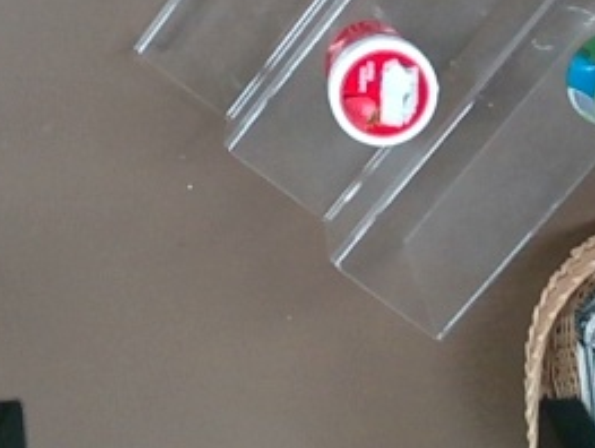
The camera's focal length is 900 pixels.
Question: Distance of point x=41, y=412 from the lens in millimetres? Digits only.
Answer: 688

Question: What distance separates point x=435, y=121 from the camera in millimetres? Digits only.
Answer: 567

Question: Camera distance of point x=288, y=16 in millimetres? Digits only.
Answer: 572

